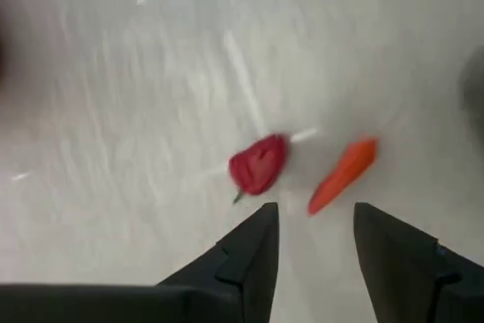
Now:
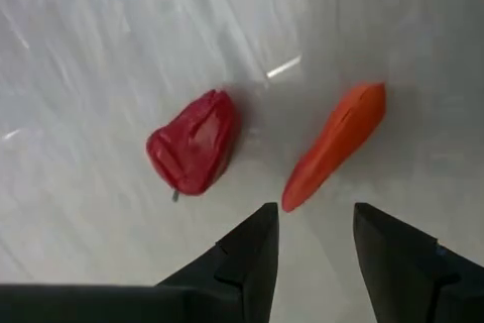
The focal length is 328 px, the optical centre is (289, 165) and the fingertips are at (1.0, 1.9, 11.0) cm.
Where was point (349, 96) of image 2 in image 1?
[355, 145]
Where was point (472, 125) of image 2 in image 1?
[427, 171]
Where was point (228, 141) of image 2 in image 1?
[279, 165]
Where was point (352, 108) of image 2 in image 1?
[357, 152]
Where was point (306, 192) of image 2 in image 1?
[325, 200]
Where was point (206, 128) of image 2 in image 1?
[269, 154]
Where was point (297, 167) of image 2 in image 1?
[320, 185]
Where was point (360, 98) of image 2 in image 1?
[362, 146]
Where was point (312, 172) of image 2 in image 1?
[330, 188]
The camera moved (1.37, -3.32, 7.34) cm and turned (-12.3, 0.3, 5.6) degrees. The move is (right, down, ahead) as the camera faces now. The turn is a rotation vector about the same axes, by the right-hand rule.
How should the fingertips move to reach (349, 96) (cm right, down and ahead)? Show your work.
Match in image 1: (355, 145)
Lens distortion: small
Corrected for the turn = (355, 145) rotated by (12.3, -0.3, -5.6) degrees = (350, 66)
Parallax in y = 66 - 96 = -30 px
Pixels from centre = 66 - 165 = -99 px
Depth = (focal length * move down - pixels from centre * move ahead) / parallax = (328 * (-3.32) - (-99) * 7.34) / (-30) = (-1088.96 - (-726.66)) / (-30) = -362.3 / (-30) = 12.1 cm
Right of the camera = (x - centre x) * depth / focal length = (349 - 289) * 12.1 / 328 = 2.2 cm
Down from the camera = (y - centre y) * depth / focal length = (96 - 165) * 12.1 / 328 = -2.5 cm
Offset = (right, down, depth) - fingertips = (2.2, -2.5, 12.1) - (1.0, 1.9, 11.0) = (1.2, -4.4, 1.1) cm
If I closed now, would that point be between the fingertips? no
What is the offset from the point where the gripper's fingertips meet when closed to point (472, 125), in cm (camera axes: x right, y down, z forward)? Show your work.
Match in image 1: (427, 171)
Lens distortion: small
Corrected for the turn = (427, 171) rotated by (12.3, -0.3, -5.6) degrees = (425, 86)
Parallax in x = 425 - 472 = -47 px
Pixels from centre = 425 - 289 = 136 px
Depth = (focal length * move right - pixels from centre * move ahead) / parallax = (328 * 1.37 - 136 * 7.34) / (-47) = (449.36 - 998.24) / (-47) = -548.88 / (-47) = 11.7 cm
Right of the camera = (x - centre x) * depth / focal length = (472 - 289) * 11.7 / 328 = 6.5 cm
Down from the camera = (y - centre y) * depth / focal length = (125 - 165) * 11.7 / 328 = -1.4 cm
Offset = (right, down, depth) - fingertips = (6.5, -1.4, 11.7) - (1.0, 1.9, 11.0) = (5.5, -3.3, 0.7) cm
If I closed now, would that point be between the fingertips? no
